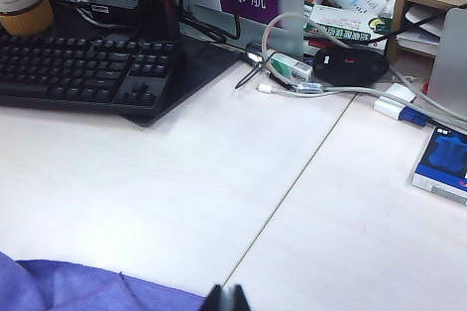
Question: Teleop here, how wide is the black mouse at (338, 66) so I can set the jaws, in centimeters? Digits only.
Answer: 5.7

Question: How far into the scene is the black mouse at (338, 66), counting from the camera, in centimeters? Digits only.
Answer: 67.3

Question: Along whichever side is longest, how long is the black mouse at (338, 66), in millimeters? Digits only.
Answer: 110

